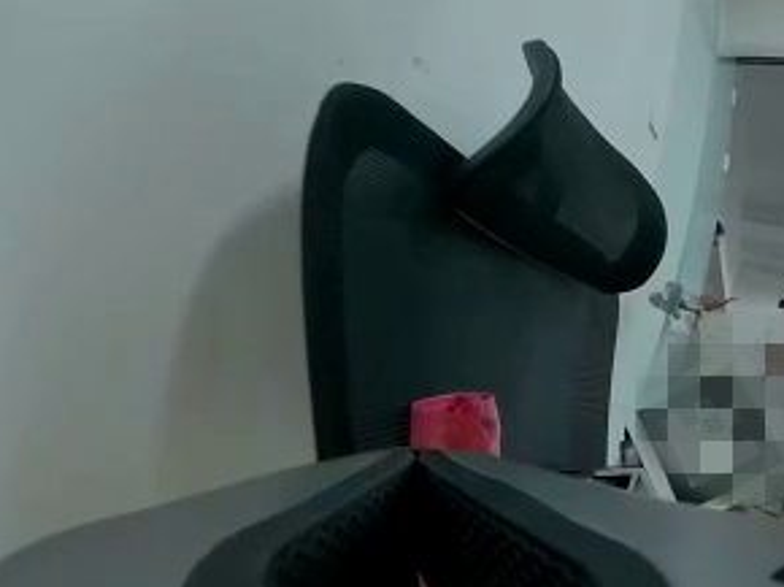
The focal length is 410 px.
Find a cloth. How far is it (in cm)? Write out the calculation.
Pixel: (455, 423)
Edge pixels: (409, 424), (498, 424)
Size in pixels = 498 - 409 = 89 px
Physical size ≈ 6.1 cm
Depth = focal length · physical size / size in pixels = 410 · 6.1 / 89 = 28.1 cm
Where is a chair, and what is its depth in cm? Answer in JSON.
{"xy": [450, 304], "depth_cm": 33.1}
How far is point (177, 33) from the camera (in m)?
0.238
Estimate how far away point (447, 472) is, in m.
0.094
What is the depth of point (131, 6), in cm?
21.4
